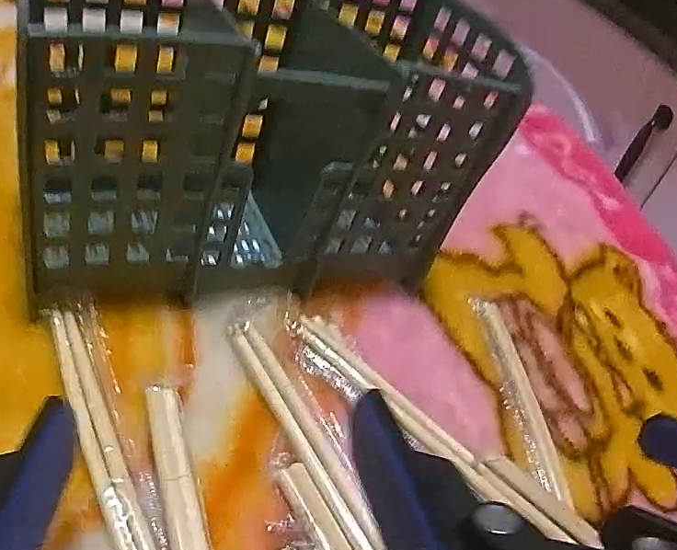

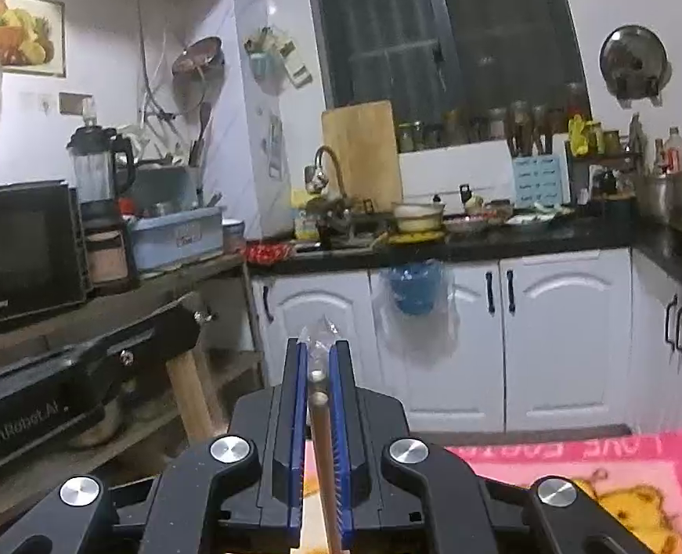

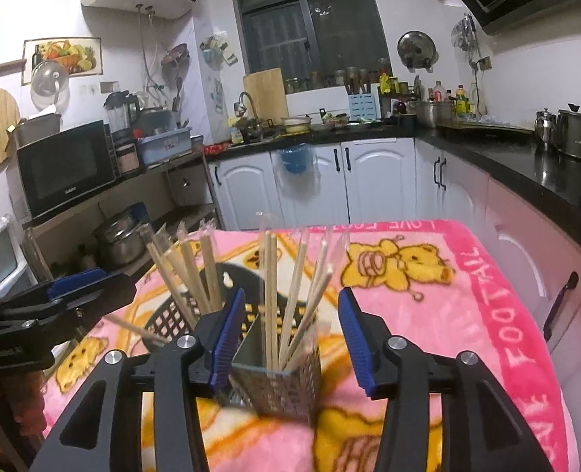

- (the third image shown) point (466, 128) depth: 68.7 centimetres
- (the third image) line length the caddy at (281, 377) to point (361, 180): 131.3 centimetres
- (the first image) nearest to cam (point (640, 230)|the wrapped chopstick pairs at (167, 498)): the wrapped chopstick pairs at (167, 498)
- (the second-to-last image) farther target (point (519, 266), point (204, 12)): point (204, 12)
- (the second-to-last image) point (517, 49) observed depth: 178.4 centimetres
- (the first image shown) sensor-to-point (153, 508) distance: 15.1 centimetres
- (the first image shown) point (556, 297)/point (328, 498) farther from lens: point (556, 297)
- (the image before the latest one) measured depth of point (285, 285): 164.2 centimetres
